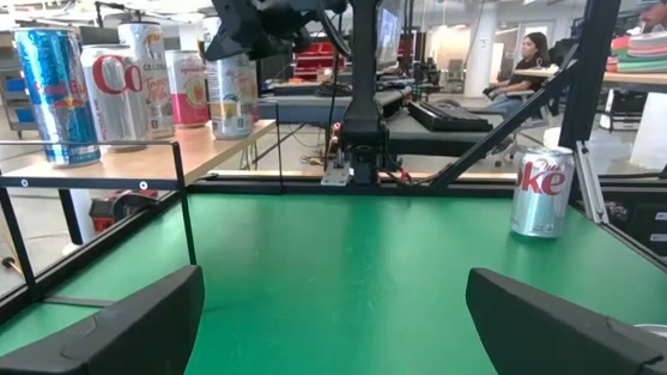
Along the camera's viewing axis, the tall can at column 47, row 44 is 0.364 m out.
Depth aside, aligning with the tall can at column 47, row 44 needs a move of 0.253 m to the left and 0.084 m up.
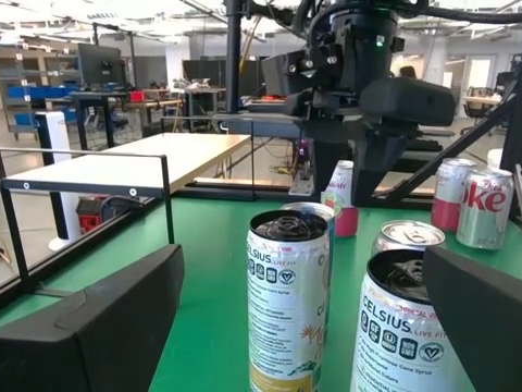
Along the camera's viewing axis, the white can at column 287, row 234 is 0.226 m out.
